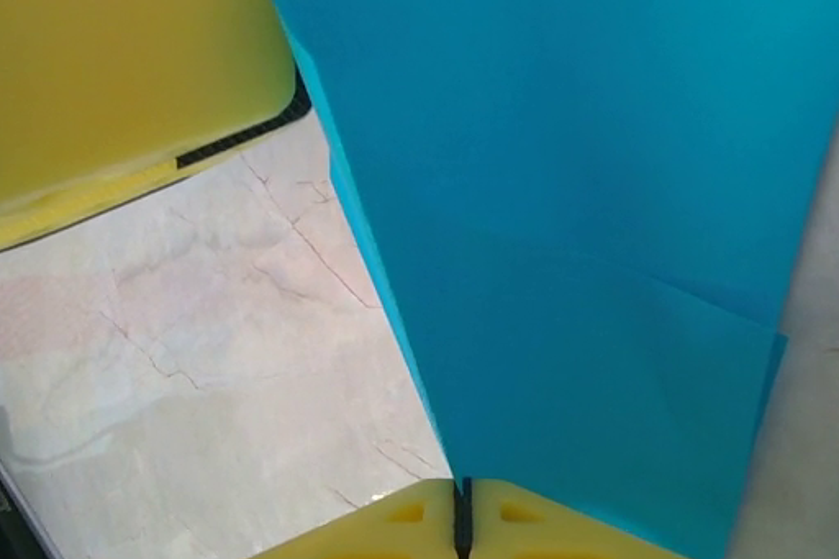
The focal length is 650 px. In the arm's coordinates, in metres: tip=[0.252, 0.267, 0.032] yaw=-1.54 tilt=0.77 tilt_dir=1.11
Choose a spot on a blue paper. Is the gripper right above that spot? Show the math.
Blue paper: pixel (577, 81)
Where the gripper would land: (513, 485)
Offset right in the image ≈ 0.010 m
Offset up in the image ≈ 0.061 m
Image right, in the arm's axes = (cos(yaw), sin(yaw)) = (cos(-1.54), sin(-1.54)) = (0.031, -1.000)
Image up, in the arm's axes = (-sin(yaw), cos(yaw)) = (1.000, 0.031)
Move = offset right * image right + offset up * image up = 0.010 * (0.031, -1.000) + 0.061 * (1.000, 0.031) = (0.061, -0.008) m
Goal = tip + move = (0.252, 0.267) + (0.061, -0.008) = (0.313, 0.259) m
Distance to move = sqrt(0.061^2 + (-0.008)^2) = 0.062 m
Lined up (within 0.02 m)? 0.062 >= 0.02, so no
